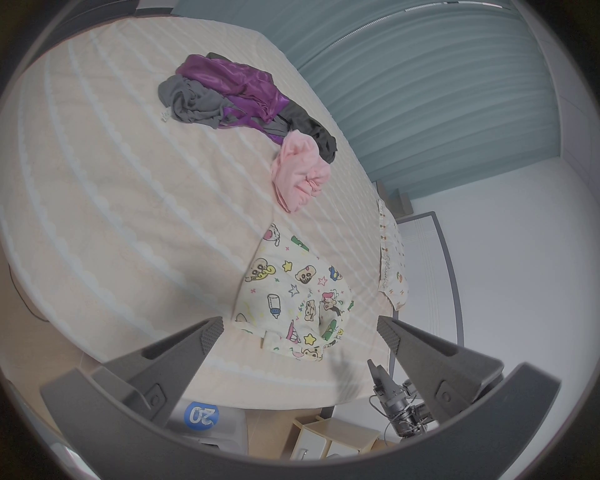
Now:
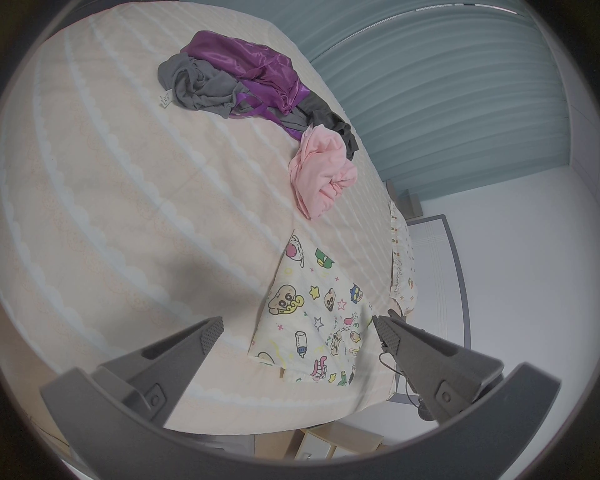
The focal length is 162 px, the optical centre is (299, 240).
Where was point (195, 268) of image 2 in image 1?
[190, 245]
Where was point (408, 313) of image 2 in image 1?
[400, 308]
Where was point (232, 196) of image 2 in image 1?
[220, 192]
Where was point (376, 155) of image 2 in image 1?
[368, 157]
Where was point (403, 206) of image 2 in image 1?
[394, 205]
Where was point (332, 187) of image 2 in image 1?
[308, 183]
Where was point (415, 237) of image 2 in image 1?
[405, 235]
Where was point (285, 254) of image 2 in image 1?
[263, 238]
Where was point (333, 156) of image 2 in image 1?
[306, 156]
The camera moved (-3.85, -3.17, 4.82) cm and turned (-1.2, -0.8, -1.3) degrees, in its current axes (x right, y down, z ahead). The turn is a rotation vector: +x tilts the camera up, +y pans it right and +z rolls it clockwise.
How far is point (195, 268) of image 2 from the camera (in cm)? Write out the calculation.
In image 1: (190, 245)
Lens distortion: too large to triangulate
Depth ≈ 16.2 cm
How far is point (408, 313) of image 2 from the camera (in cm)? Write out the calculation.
In image 1: (400, 308)
Lens distortion: too large to triangulate
Depth ≈ 91.8 cm
